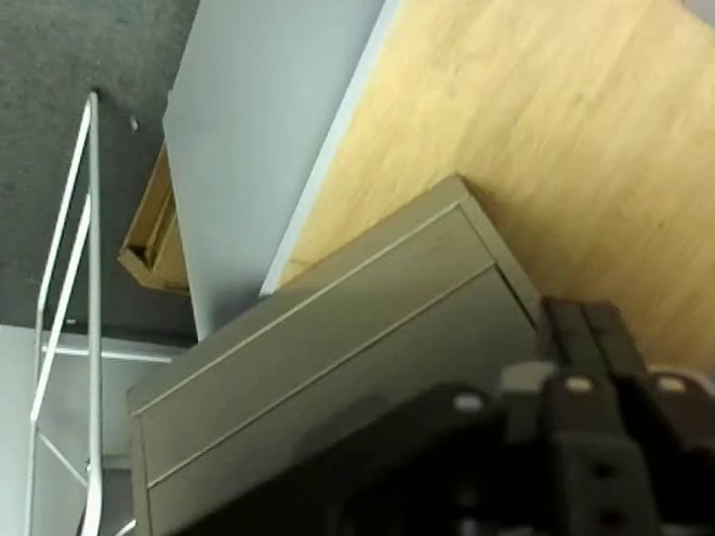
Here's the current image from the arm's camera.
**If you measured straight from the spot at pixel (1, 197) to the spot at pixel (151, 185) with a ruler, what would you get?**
About 30.2 centimeters

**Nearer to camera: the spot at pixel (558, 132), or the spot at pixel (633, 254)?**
The spot at pixel (558, 132)

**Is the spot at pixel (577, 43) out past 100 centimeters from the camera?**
No

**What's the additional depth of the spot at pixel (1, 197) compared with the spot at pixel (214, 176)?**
About 56.7 centimeters

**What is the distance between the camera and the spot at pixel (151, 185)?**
About 161.1 centimeters

